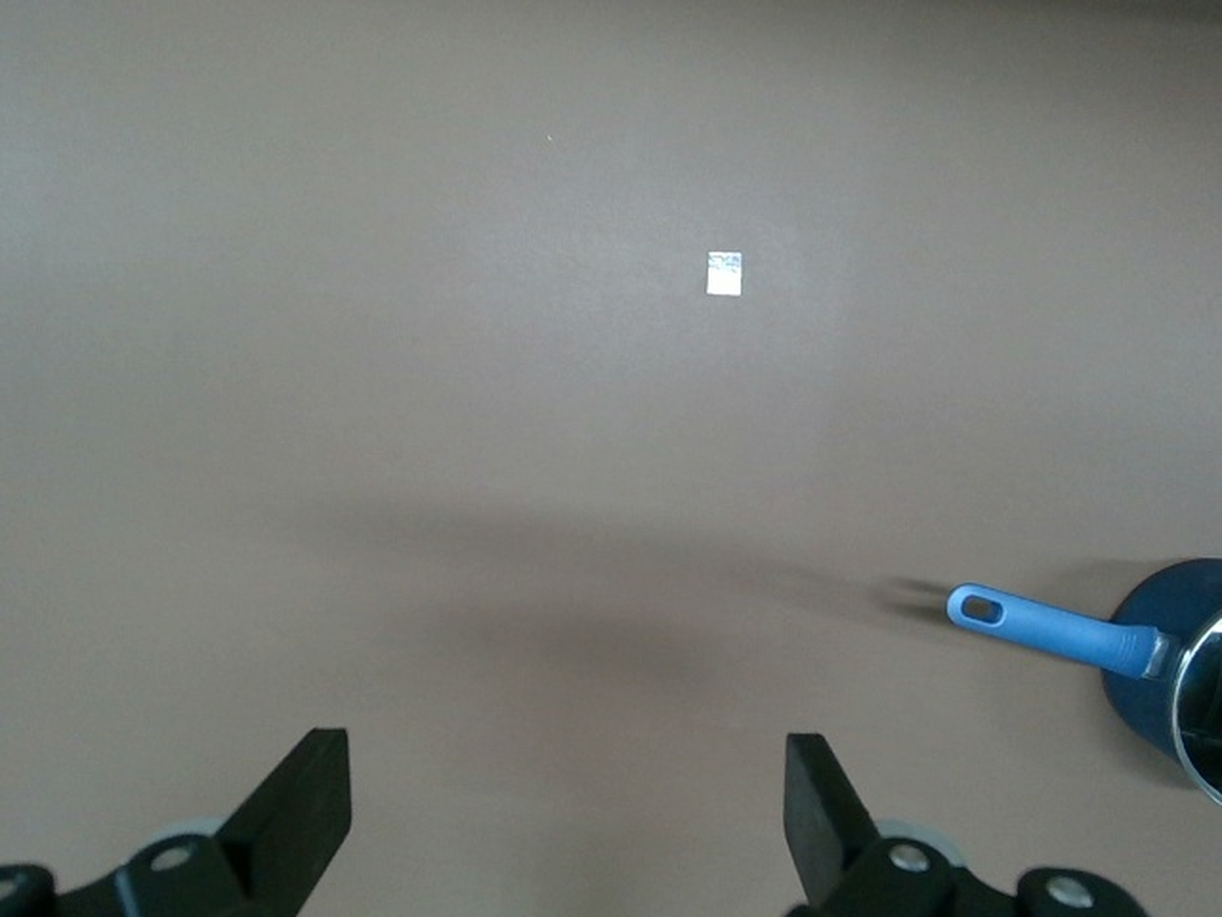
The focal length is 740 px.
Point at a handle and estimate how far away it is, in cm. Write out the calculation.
Location: (1041, 625)
Edge pixels: (945, 606), (1168, 658)
Apparent span = √((1168 − 945)² + (658 − 606)²) = 229 px
True span ≈ 16.1 cm
Distance = focal length × true span ÷ apparent span = 740 × 16.1 ÷ 229 = 52.0 cm
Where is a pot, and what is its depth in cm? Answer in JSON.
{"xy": [1171, 658], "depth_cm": 50.0}
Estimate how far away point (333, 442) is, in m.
0.561
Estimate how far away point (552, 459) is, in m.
0.561
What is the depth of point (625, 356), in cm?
55.1
